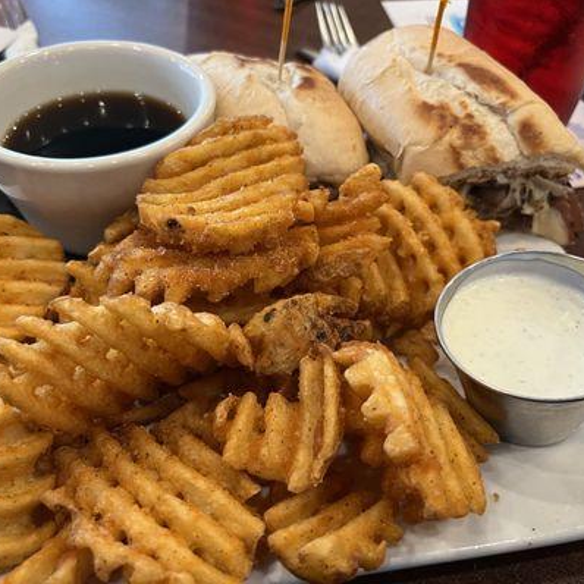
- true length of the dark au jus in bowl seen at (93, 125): 6.9 cm
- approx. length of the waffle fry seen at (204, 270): 6.9 cm
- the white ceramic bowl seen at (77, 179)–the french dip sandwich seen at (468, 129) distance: 14.8 cm
